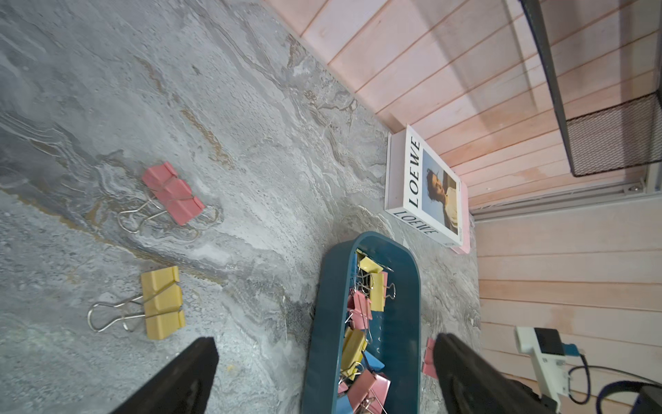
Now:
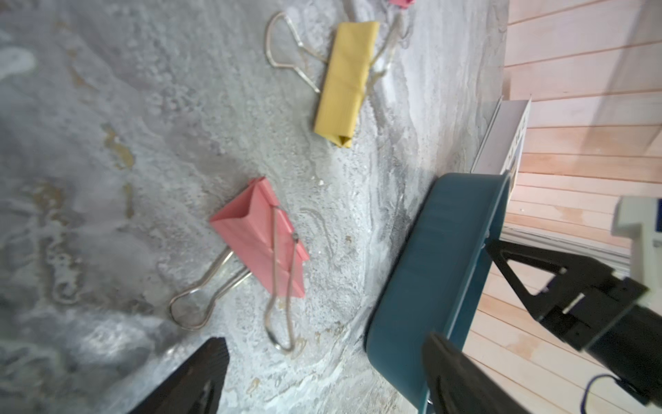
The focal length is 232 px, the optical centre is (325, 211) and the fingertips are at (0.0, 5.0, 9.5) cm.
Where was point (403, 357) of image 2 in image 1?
out of view
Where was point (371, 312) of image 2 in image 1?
[299, 399]
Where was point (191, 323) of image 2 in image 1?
out of view
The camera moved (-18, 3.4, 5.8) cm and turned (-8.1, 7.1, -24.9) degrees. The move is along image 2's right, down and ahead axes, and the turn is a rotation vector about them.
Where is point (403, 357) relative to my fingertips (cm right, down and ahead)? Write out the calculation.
In image 1: out of view, so can't triangulate
Depth by eye ≈ 18.8 cm
Right of the camera ≈ 6.4 cm
Down from the camera ≈ 11.1 cm
From the fingertips = (right, down, depth) - fingertips = (6.4, 11.1, 18.8) - (0.0, 5.0, 9.5) = (6.4, 6.1, 9.3) cm
Between the fingers? no
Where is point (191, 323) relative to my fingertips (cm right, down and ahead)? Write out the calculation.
In image 1: out of view, so can't triangulate
Depth by eye ≈ 9.5 cm
Right of the camera ≈ -5.5 cm
Down from the camera ≈ 4.3 cm
From the fingertips = (right, down, depth) - fingertips = (-5.5, 4.3, 9.5) - (0.0, 5.0, 9.5) = (-5.5, -0.7, 0.0) cm
Between the fingers? no
